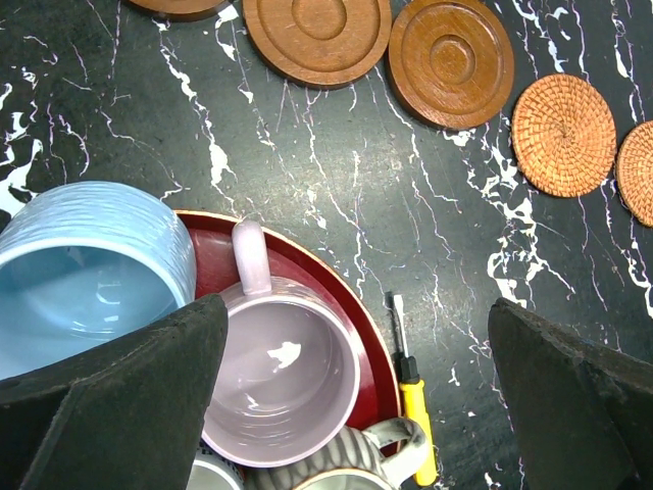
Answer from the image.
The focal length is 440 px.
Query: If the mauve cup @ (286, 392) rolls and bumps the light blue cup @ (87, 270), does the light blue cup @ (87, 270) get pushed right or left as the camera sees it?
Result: left
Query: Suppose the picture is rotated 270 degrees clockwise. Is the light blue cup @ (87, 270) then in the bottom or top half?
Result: bottom
